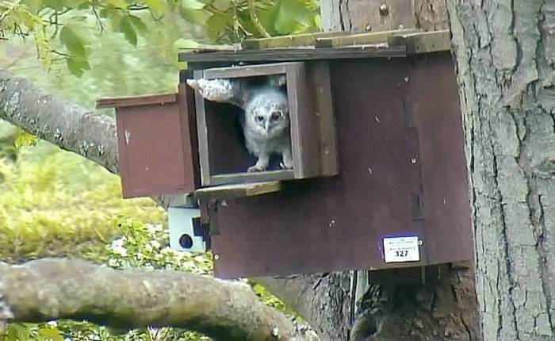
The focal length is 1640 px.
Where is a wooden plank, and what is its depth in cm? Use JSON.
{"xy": [293, 55], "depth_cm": 372.1}
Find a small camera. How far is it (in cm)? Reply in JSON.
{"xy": [187, 230], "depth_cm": 418.6}
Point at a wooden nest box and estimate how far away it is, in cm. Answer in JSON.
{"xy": [338, 157], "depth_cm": 382.1}
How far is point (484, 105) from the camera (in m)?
2.958
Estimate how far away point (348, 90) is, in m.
3.810
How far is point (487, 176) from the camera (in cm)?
298.9
